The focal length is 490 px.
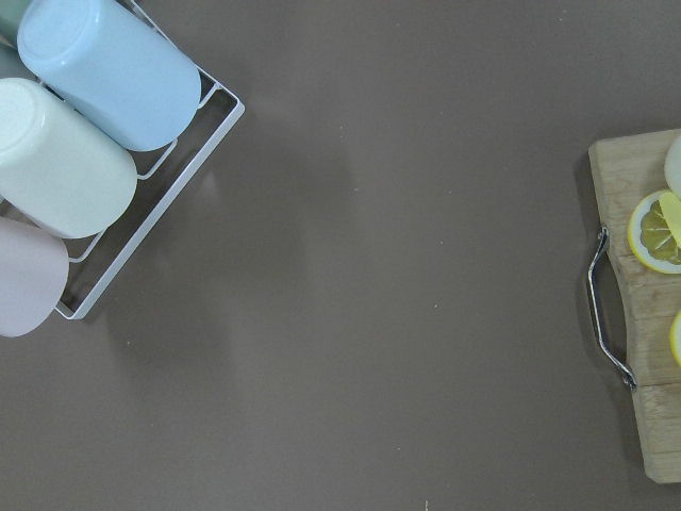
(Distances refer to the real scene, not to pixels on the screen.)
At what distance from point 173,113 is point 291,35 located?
148 mm

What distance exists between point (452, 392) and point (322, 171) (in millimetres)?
195

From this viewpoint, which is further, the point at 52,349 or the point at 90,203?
the point at 52,349

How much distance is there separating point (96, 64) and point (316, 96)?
17.8 centimetres

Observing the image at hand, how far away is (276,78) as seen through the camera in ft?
1.33

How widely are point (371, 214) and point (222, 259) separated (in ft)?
0.41

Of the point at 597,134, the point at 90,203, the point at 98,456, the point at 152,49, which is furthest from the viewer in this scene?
the point at 98,456

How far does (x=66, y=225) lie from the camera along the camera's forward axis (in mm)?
305

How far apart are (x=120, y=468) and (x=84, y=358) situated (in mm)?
93

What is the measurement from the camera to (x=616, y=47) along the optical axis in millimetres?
372

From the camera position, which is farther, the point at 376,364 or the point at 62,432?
the point at 62,432

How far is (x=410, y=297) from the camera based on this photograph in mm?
375

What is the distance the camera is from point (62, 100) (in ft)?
0.91

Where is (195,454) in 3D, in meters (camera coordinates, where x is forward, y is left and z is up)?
(0.386, 0.114, -0.153)

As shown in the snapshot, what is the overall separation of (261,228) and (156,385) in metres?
0.15

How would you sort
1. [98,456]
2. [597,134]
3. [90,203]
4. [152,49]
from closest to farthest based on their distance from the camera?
[152,49]
[90,203]
[597,134]
[98,456]

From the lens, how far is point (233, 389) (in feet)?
1.27

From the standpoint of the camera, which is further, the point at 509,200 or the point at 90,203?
the point at 509,200

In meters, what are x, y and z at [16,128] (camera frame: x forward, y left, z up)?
(0.261, 0.172, 0.069)

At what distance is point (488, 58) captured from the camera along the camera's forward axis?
1.259 ft

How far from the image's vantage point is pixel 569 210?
36.6 cm

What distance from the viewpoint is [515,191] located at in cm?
37.2

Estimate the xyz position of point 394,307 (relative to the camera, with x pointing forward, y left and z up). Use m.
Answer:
(0.376, -0.040, -0.037)
